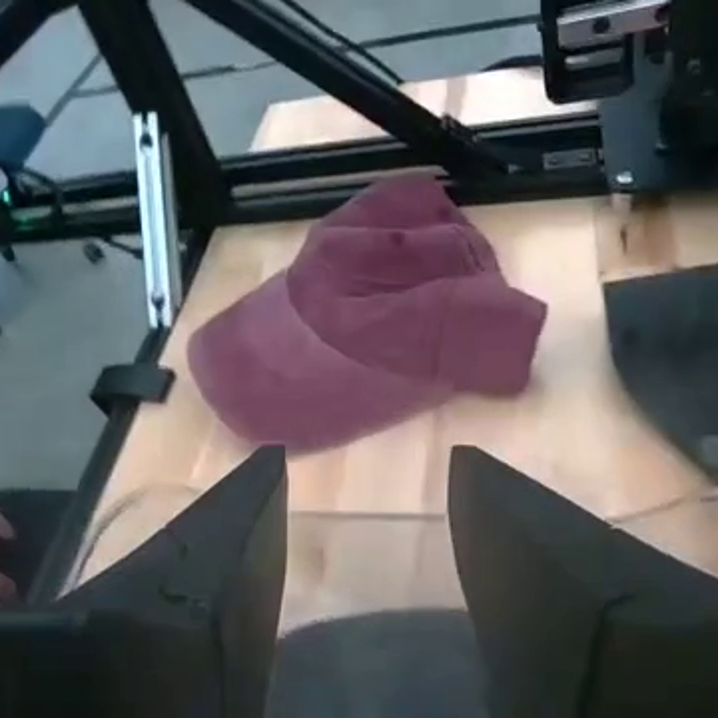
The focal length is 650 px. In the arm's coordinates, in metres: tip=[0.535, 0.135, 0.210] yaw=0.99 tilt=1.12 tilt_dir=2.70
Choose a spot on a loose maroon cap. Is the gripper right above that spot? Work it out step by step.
Loose maroon cap: at (367, 340)
Spot straight below the gripper: below the image
Error right in the image: about -0.025 m
Error up in the image: about 0.197 m
Image right, in the arm's axes = (cos(yaw), sin(yaw)) = (cos(0.99), sin(0.99)) = (0.549, 0.836)
Image up, in the arm's axes = (-sin(yaw), cos(yaw)) = (-0.836, 0.549)
Move = error right * image right + error up * image up = -0.025 * (0.549, 0.836) + 0.197 * (-0.836, 0.549) = (-0.178, 0.087) m
New position = tip + move = (0.535, 0.135) + (-0.178, 0.087) = (0.357, 0.222) m
Distance to move = sqrt((-0.178)^2 + 0.087^2) = 0.198 m
Lined up (within 0.02 m)? 0.198 >= 0.02, so no
